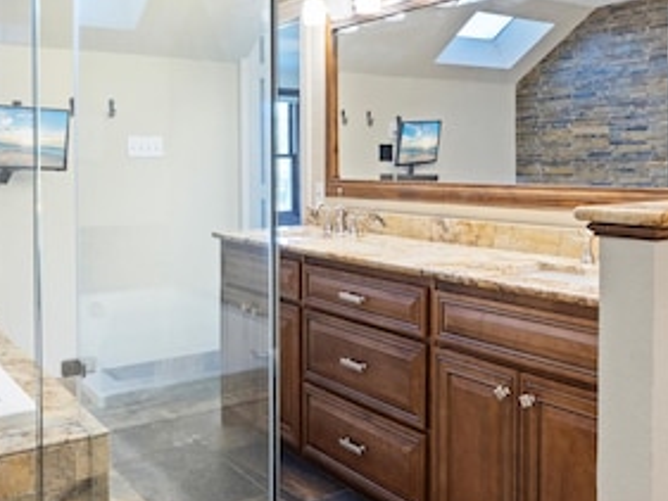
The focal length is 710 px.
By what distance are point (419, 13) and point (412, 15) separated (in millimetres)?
46

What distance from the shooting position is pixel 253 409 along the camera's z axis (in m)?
1.66

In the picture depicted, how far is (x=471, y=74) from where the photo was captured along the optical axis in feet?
9.35

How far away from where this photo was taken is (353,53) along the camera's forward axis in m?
3.41

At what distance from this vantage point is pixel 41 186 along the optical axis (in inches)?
90.6

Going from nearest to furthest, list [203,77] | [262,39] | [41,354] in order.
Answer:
[262,39] < [203,77] < [41,354]

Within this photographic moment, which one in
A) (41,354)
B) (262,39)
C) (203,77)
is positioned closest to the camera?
(262,39)

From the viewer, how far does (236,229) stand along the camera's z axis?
5.42ft

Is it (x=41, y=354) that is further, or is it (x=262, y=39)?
(x=41, y=354)

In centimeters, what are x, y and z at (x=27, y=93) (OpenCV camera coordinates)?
(-135, -70, 304)

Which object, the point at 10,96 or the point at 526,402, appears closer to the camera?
the point at 526,402

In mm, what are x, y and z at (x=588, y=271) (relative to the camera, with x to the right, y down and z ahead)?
(800, 57, 2268)

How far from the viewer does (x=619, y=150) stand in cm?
233

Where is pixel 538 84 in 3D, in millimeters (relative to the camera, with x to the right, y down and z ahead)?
(757, -623, 2578)

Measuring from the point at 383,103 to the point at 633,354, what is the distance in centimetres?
204

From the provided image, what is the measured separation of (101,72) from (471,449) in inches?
61.2

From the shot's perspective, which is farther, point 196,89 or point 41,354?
point 41,354

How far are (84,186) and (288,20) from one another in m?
1.94

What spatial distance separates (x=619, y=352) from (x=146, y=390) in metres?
1.21

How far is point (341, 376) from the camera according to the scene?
8.66 ft

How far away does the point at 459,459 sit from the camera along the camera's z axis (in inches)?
87.1

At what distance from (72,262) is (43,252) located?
0.85 feet

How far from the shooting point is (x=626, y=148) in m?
2.31
